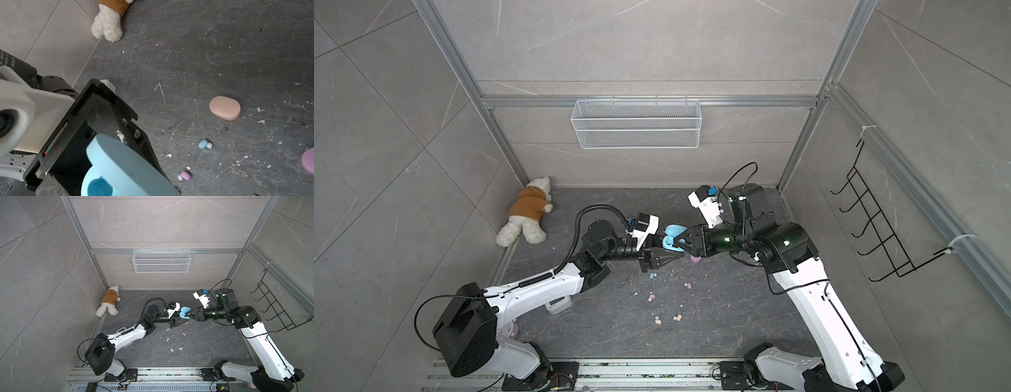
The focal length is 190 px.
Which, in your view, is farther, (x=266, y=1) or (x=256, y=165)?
(x=266, y=1)

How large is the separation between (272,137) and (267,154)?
0.104 ft

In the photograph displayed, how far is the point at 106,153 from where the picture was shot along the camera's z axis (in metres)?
0.080

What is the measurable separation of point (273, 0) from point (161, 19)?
28.5 cm

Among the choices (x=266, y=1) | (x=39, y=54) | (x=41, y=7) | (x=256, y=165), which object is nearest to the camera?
(x=256, y=165)

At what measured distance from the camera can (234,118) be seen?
424mm

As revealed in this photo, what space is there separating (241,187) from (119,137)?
35.0 centimetres

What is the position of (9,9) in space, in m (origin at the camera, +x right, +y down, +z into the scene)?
(-0.470, -0.266, 0.541)

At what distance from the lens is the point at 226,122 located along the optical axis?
1.449 ft

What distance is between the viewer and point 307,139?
38.2 cm

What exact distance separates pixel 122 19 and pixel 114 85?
264 mm

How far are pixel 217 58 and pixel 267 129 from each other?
0.633 ft

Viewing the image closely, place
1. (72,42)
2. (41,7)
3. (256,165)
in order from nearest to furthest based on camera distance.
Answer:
(256,165), (41,7), (72,42)

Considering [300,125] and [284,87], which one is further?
[284,87]

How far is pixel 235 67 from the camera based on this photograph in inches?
19.03

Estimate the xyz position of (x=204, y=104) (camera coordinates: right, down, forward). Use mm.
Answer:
(107, 17, 476)

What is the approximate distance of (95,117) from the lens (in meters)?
0.128

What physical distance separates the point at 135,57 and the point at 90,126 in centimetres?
51.5

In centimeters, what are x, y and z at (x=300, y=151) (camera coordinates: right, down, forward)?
(24.3, 9.1, 37.8)

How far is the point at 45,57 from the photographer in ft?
2.209

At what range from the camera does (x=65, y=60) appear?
0.741 meters

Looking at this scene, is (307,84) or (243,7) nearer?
(307,84)

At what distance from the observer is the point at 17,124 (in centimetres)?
8.6
